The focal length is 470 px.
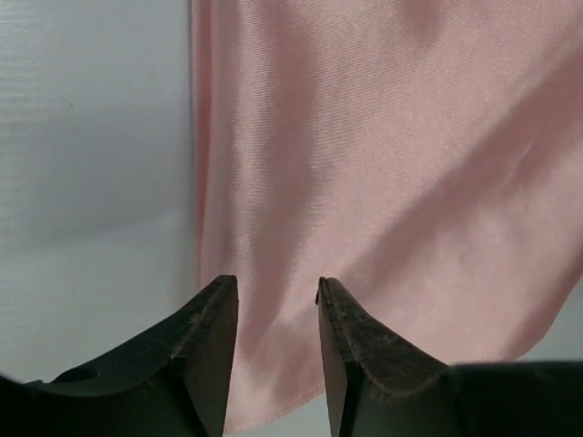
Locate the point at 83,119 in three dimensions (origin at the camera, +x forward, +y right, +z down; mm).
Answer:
(152, -67, -32)

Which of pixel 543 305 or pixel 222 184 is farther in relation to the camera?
pixel 543 305

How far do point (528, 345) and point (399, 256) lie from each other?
14.0cm

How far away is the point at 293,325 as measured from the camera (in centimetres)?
21.4

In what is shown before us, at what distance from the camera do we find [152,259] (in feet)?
0.590

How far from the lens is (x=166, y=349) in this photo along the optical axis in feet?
0.286

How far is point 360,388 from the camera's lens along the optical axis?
0.068 m

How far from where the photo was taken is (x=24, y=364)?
177mm

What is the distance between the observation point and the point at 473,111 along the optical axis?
20.1 cm

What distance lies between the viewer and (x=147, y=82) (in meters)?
0.155

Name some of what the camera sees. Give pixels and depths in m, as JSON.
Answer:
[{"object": "napkin", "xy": [412, 155], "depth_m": 0.199}]

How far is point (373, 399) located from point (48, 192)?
0.143 meters

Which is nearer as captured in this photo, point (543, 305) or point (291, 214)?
point (291, 214)

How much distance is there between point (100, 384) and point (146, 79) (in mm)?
113

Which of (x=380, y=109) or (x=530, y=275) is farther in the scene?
(x=530, y=275)

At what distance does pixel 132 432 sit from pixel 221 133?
128mm

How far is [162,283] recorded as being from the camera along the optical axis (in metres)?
0.185

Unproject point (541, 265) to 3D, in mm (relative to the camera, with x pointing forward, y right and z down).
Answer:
(262, 141, 27)
